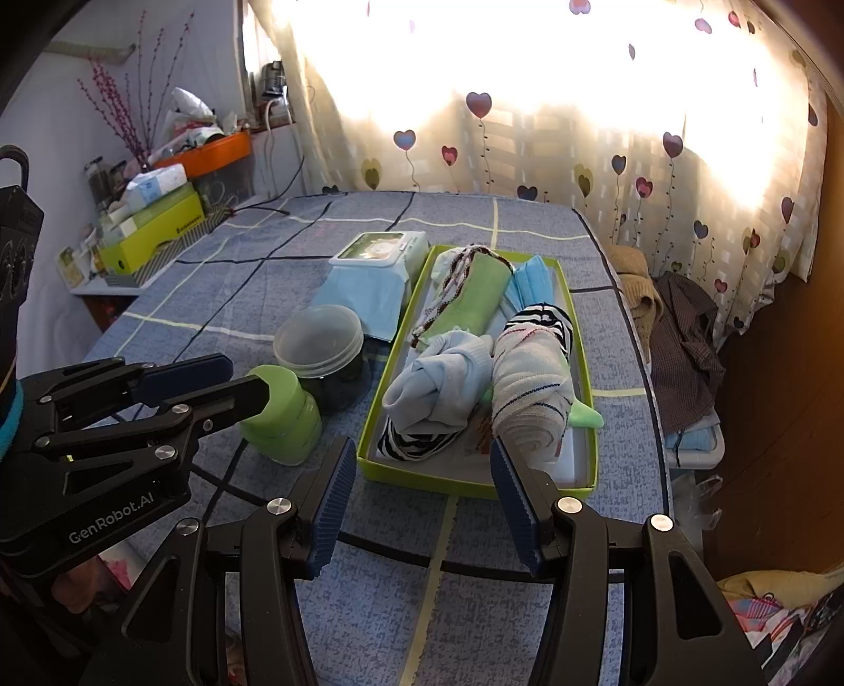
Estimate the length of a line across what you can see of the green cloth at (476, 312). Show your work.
True size ≈ 3.5 cm
Edges: (455, 298), (489, 321)
Apparent size = sqrt((489 - 455)^2 + (321 - 298)^2) = 41 px
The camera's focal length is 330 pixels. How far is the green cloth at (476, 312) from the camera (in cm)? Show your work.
Distance = focal length * true size / apparent size = 330 * 3.5 / 41 = 28.2 cm
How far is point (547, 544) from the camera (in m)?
0.066
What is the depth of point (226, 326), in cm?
34.0
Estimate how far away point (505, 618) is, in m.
0.140
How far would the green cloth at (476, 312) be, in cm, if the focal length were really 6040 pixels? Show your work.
Distance = focal length * true size / apparent size = 6040 * 3.5 / 41 = 515.6 cm
